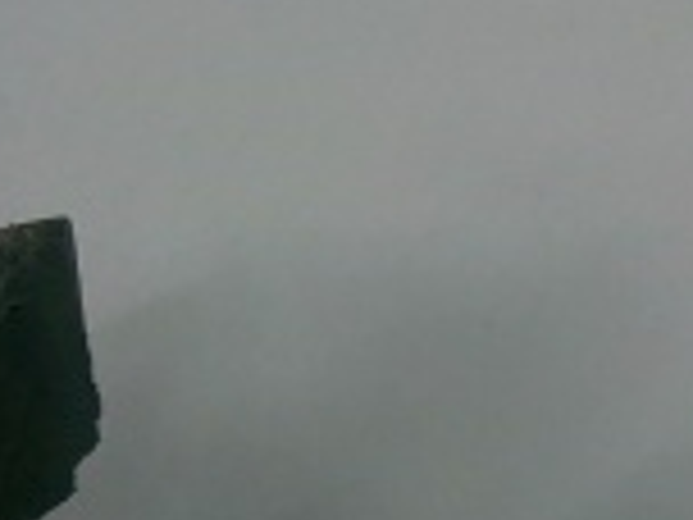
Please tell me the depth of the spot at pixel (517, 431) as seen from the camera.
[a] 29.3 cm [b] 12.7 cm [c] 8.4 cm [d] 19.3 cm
b
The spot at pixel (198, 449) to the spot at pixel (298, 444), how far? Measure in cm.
1.2 cm.
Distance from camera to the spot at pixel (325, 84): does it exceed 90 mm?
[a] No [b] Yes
b
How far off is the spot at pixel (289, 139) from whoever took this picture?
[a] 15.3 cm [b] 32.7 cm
a
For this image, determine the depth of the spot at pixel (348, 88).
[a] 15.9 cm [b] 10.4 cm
a
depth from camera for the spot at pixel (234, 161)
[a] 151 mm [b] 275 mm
a
